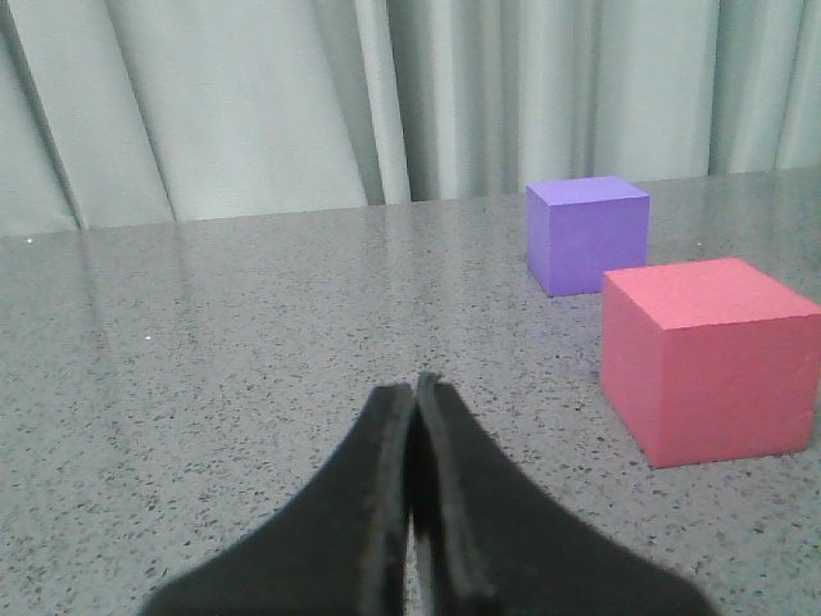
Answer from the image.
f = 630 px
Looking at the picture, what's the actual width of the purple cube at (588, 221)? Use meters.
0.078 m

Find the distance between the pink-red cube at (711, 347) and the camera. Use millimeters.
222 mm

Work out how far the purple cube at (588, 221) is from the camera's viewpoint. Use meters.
0.378 m

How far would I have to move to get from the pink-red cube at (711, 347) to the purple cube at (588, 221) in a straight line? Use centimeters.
16.6 cm

